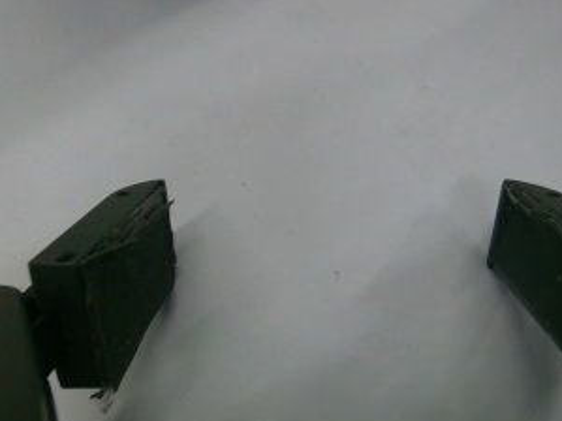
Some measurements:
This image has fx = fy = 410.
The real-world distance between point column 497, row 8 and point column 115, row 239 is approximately 14.8 cm.
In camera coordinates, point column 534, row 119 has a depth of 11.9 cm.
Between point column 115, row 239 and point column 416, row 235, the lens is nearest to point column 115, row 239.
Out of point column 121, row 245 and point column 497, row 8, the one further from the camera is point column 497, row 8.
